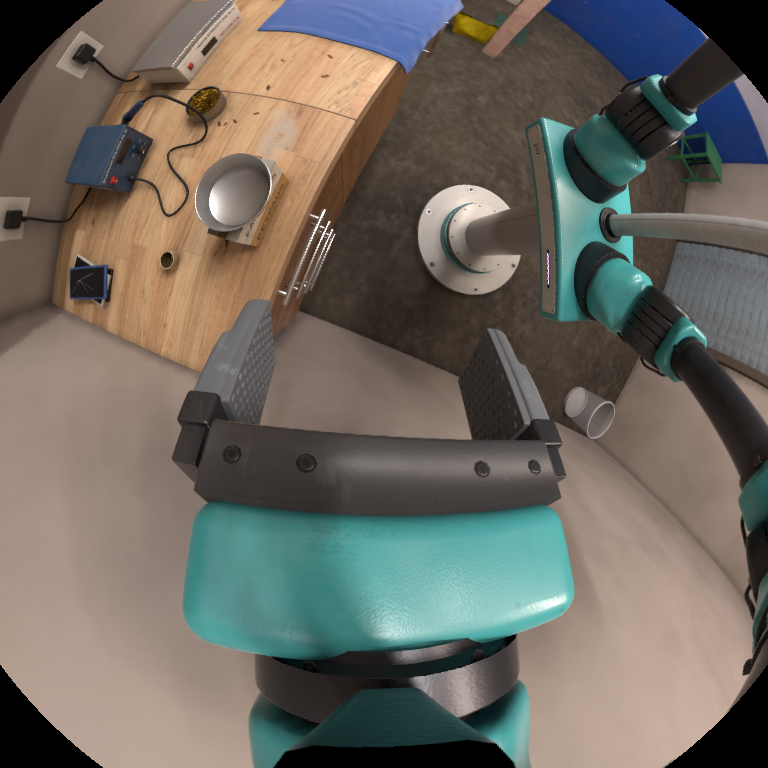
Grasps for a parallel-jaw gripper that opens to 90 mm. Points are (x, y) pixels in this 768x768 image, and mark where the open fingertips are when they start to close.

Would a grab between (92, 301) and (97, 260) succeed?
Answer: Yes

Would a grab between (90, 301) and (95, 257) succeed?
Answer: Yes

